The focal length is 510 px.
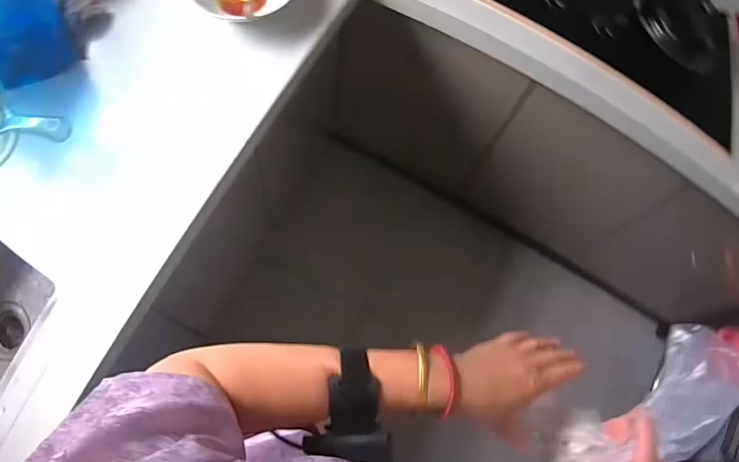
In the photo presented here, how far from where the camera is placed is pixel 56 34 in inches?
26.22

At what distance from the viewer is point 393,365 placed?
14.63 inches

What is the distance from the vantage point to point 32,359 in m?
0.56

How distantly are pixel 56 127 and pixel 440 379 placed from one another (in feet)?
1.88

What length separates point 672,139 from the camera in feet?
2.71

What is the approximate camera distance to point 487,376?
39.2 centimetres

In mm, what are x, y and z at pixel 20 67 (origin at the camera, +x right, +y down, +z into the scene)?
(-562, -268, 647)

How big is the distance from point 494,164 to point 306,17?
66.4cm

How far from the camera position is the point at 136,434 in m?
0.21

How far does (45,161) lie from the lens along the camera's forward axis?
2.312ft

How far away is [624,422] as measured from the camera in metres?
0.39

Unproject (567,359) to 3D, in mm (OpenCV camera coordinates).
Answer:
(187, 119, 434)

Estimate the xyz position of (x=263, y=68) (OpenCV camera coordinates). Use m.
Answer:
(-0.160, -0.251, 0.738)

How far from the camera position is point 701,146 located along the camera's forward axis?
83.3 cm

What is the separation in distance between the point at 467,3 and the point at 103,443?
891 mm
